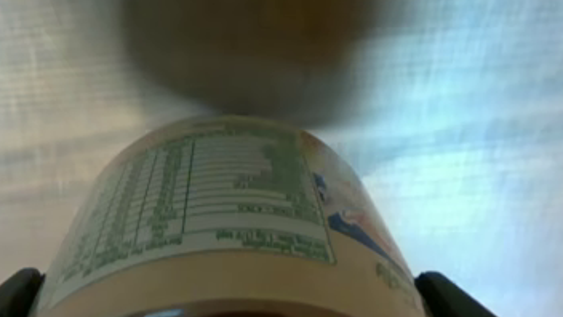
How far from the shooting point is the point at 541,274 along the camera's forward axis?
188 millimetres

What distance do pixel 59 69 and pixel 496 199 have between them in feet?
0.406

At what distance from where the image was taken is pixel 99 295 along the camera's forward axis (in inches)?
2.67

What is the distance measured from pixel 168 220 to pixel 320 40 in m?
0.053

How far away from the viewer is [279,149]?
9.6 centimetres

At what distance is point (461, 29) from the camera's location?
0.336 ft

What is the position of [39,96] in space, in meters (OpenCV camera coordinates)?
(-0.066, -0.017, 0.137)

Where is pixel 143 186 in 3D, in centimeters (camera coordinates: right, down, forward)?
(-2.3, 0.5, 8.6)

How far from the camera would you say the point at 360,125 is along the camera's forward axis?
5.17 inches

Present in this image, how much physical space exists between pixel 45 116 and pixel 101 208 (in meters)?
0.071

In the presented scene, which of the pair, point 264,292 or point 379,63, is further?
point 379,63

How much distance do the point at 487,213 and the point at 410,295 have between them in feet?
0.291

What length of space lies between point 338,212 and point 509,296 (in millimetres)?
149

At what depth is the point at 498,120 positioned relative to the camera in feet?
0.405

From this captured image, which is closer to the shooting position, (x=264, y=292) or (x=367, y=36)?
(x=264, y=292)

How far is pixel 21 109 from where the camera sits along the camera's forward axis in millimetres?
143

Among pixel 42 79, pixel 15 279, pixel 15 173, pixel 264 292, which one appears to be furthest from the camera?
pixel 15 173

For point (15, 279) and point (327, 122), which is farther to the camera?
point (327, 122)

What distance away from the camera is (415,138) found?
0.437ft

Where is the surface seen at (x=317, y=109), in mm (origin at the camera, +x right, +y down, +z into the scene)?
(9, -12, 128)

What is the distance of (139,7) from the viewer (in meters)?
0.106

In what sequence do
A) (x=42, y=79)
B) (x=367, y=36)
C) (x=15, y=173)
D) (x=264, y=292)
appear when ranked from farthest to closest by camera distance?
(x=15, y=173), (x=42, y=79), (x=367, y=36), (x=264, y=292)

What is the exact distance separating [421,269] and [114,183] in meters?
0.136
